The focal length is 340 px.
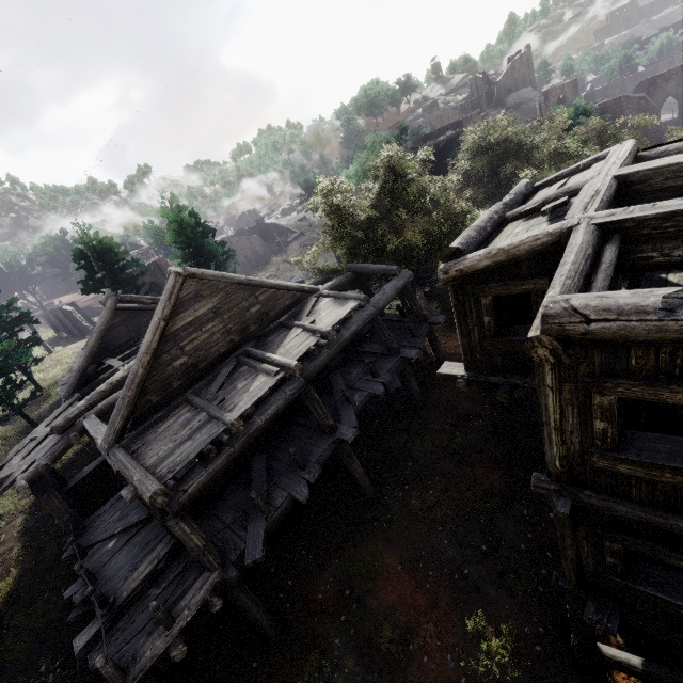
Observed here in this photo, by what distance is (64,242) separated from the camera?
66188 millimetres

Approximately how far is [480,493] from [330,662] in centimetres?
619

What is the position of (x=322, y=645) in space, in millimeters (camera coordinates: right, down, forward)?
(-498, 8099, 9109)

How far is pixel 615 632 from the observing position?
18.2ft

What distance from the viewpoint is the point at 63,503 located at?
1172cm

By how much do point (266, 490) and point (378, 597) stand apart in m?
4.36

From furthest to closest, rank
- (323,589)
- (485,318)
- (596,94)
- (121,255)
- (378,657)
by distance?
(596,94)
(121,255)
(323,589)
(378,657)
(485,318)

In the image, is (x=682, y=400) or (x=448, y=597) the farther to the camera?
(x=448, y=597)

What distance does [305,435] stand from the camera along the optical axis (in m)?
11.2

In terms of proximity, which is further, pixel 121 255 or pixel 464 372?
pixel 121 255

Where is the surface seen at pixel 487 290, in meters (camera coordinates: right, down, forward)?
(2.82, -0.98, 6.62)

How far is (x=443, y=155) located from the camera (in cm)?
3425

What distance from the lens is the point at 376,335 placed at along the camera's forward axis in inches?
613

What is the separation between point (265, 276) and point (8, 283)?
53.0 metres

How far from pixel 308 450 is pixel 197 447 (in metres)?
3.45

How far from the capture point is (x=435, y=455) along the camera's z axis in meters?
12.4

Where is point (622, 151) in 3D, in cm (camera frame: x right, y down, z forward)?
(587, -397, 712)

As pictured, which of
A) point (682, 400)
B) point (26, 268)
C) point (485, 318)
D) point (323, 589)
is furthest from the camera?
point (26, 268)

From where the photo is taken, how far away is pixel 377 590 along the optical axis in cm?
975

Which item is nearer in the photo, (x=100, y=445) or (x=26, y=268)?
(x=100, y=445)

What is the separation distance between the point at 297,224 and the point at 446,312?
58106 mm

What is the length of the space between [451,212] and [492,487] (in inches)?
453

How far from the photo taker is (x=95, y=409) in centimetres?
1232
